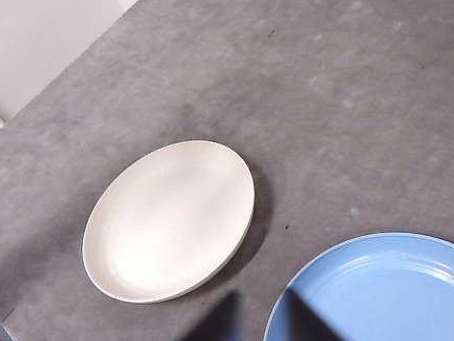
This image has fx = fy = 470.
How far sideways must you move the gripper to be aligned with the white plate @ (171,218)? No need to be exact.
left 97mm
How far sideways must you move the gripper to be aligned with the blue plate @ (430,315)? No need to be exact.
right 132mm
Estimate depth: the white plate @ (171,218). No need to be exact.
516mm
